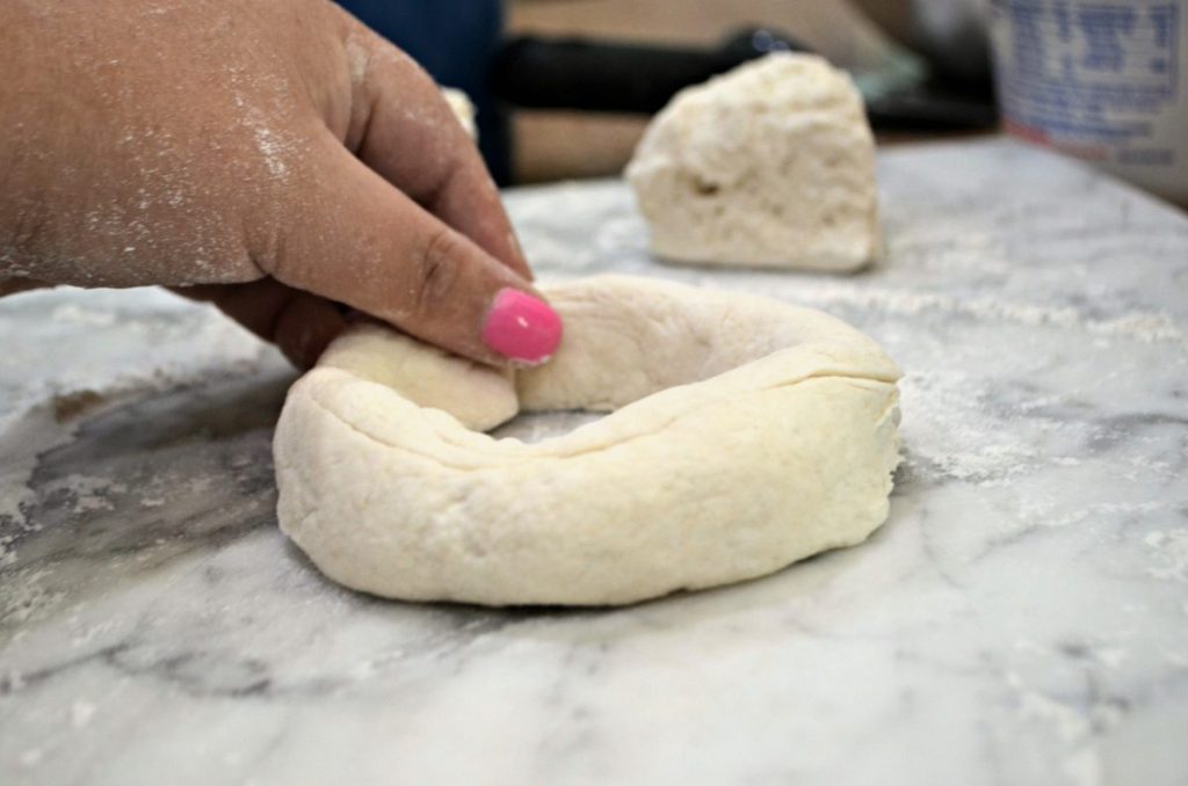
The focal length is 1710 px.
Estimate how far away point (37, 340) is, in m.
0.44
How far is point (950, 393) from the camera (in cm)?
37.9
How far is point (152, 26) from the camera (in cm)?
32.5
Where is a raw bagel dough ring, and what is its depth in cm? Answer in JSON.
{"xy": [602, 489], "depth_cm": 30.3}
